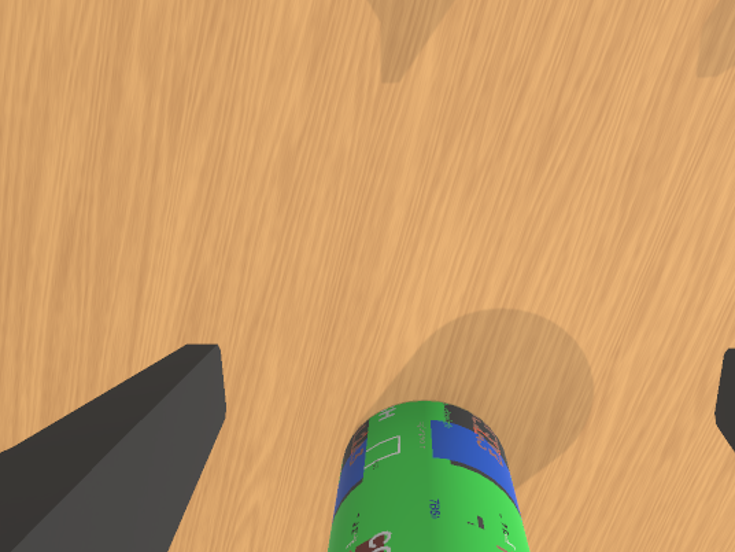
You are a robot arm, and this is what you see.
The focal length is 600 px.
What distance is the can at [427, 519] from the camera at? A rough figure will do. 19 centimetres
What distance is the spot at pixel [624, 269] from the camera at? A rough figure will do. 24 centimetres
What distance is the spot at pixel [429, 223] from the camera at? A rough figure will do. 24 centimetres
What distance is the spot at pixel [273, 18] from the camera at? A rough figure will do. 22 centimetres
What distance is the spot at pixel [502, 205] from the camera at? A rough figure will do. 23 centimetres
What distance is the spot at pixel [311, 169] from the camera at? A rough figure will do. 23 centimetres
